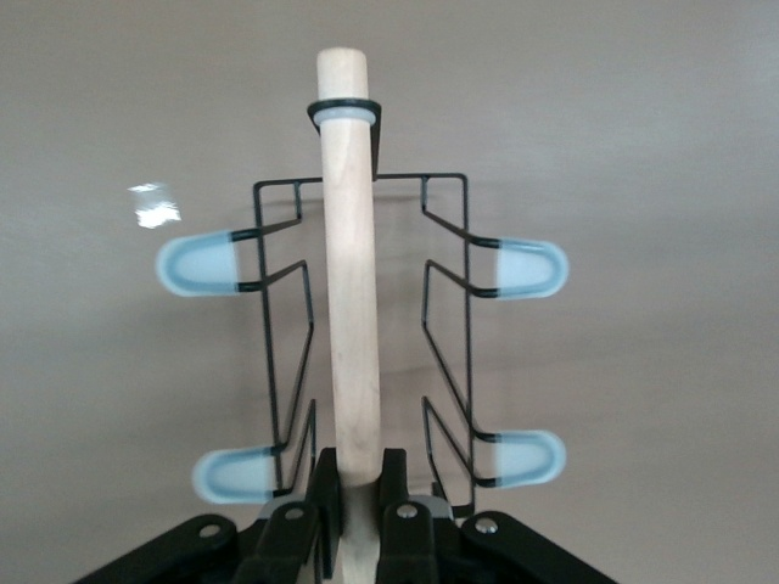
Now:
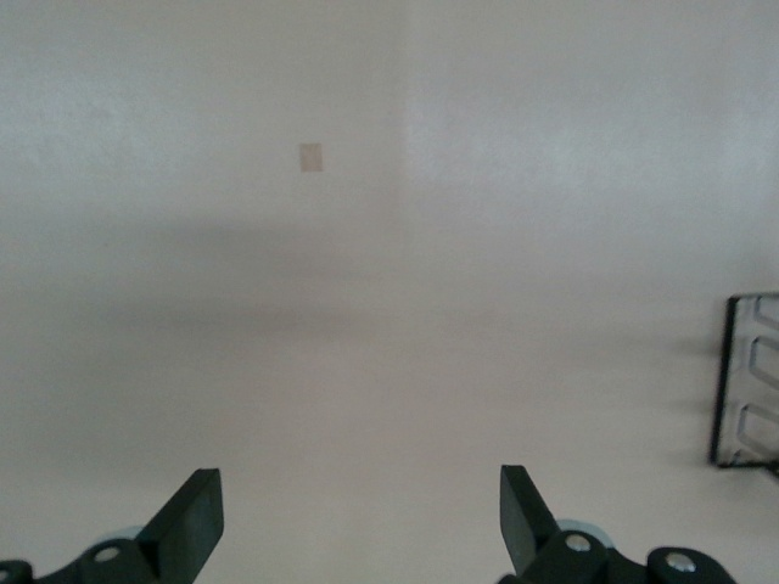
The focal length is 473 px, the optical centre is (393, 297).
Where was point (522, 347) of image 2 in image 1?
[519, 406]
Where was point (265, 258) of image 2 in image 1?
[119, 360]
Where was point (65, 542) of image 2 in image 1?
out of view
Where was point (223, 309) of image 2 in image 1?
[76, 445]
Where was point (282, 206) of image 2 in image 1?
[125, 281]
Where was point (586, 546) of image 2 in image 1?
on the gripper
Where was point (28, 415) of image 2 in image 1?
out of view
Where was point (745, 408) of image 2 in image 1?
out of view
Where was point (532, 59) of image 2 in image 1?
out of view
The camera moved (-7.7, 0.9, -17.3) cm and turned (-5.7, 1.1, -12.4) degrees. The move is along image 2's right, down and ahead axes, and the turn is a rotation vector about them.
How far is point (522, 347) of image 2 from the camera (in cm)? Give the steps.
Same point in image 1: (519, 406)
Lens distortion: small
Corrected for the turn = (519, 406) rotated by (5.7, -1.1, 12.4) degrees = (486, 380)
Disparity in x = 486 - 522 = -36 px
Pixels from centre = 486 - 393 = 93 px
Depth = (focal length * move right - pixels from centre * move ahead) / disparity = (473 * (-7.7) - 93 * (-17.3)) / (-36) = (-3642.1 - (-1608.9)) / (-36) = -2033.2 / (-36) = 56.5 cm
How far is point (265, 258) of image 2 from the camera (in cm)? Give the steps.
Same point in image 1: (119, 360)
Lens distortion: small
Corrected for the turn = (119, 360) rotated by (5.7, -1.1, 12.4) degrees = (105, 252)
Disparity in x = 105 - 265 = -160 px
Pixels from centre = 105 - 393 = -288 px
Depth = (focal length * move right - pixels from centre * move ahead) / disparity = (473 * (-7.7) - (-288) * (-17.3)) / (-160) = (-3642.1 - 4982.4) / (-160) = -8624.5 / (-160) = 53.9 cm
